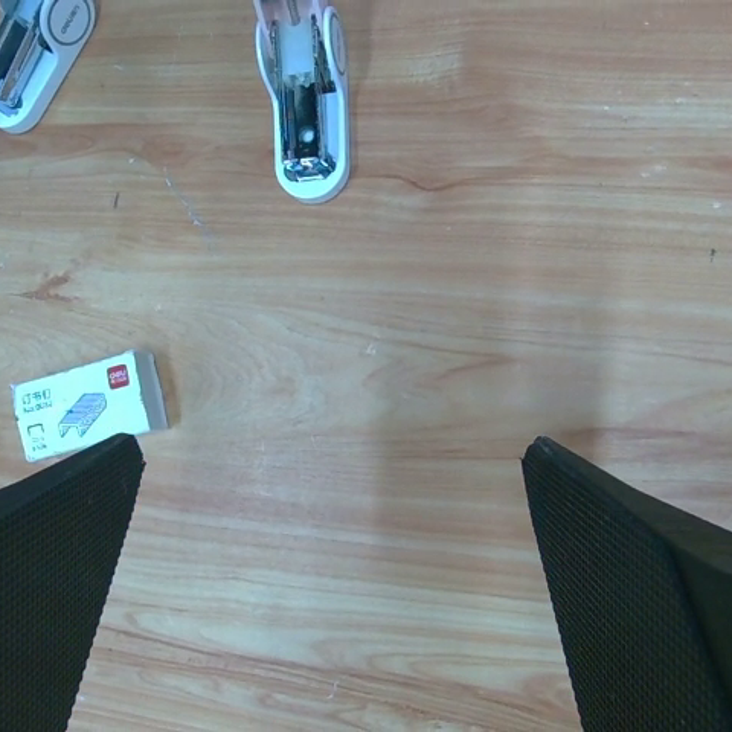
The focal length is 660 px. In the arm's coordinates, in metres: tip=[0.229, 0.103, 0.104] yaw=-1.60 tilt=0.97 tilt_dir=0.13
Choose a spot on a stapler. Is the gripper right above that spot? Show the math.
Stapler: at (301, 49)
Spot straight below the gripper: (397, 436)
Gap right in the picture ≈ -0.030 m
Gap up in the picture ≈ 0.137 m
Picture right, in the arm's axes = (cos(yaw), sin(yaw)) = (cos(-1.60), sin(-1.60)) = (-0.029, -1.000)
Picture up, in the arm's axes = (-sin(yaw), cos(yaw)) = (1.000, -0.029)
Move = gap right · picture right + gap up · picture up = -0.030 · (-0.029, -1.000) + 0.137 · (1.000, -0.029) = (0.138, 0.026) m
Goal = tip + move = (0.229, 0.103) + (0.138, 0.026) = (0.367, 0.129) m
Length of the move = √(0.138² + 0.026²) = 0.140 m
Lined up (within 0.02 m)? 0.140 ≥ 0.02, so no
